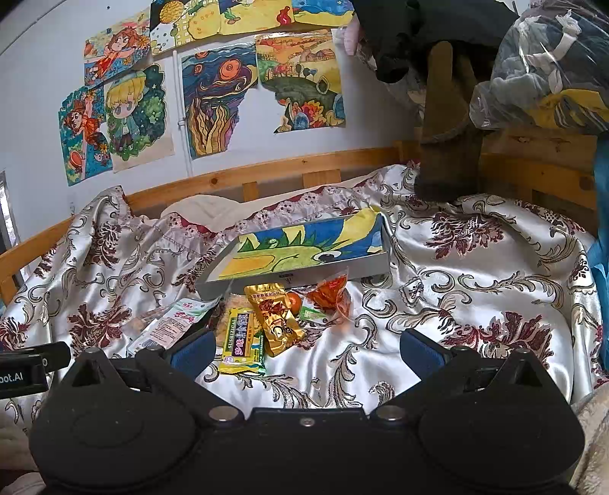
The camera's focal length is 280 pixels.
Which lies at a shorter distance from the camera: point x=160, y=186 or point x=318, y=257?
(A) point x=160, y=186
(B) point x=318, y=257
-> (B)
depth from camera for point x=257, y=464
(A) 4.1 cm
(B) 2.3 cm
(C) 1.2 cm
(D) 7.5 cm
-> (A)
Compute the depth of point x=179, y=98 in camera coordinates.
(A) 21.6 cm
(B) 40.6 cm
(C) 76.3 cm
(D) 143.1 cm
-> (C)
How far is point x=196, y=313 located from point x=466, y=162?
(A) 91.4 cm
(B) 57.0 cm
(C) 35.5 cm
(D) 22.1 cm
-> (B)
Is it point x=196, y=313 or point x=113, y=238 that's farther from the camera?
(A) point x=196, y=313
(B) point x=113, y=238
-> (B)
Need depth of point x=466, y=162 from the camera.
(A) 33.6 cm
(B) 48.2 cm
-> (B)
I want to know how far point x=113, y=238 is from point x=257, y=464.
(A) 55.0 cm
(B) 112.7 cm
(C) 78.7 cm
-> (C)
